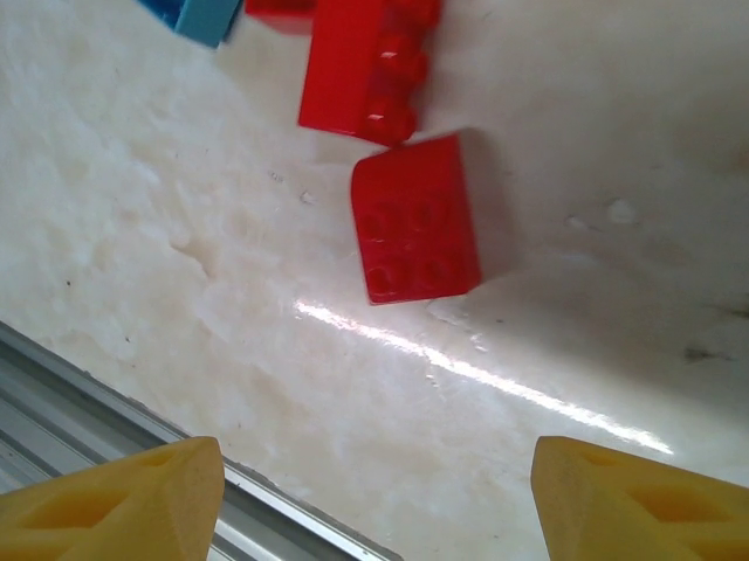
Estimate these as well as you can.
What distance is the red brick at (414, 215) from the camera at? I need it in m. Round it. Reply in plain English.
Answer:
Around 0.13 m.
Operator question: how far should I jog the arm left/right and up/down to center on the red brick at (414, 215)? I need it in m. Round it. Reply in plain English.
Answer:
I'd say 0.01 m right and 0.03 m up.
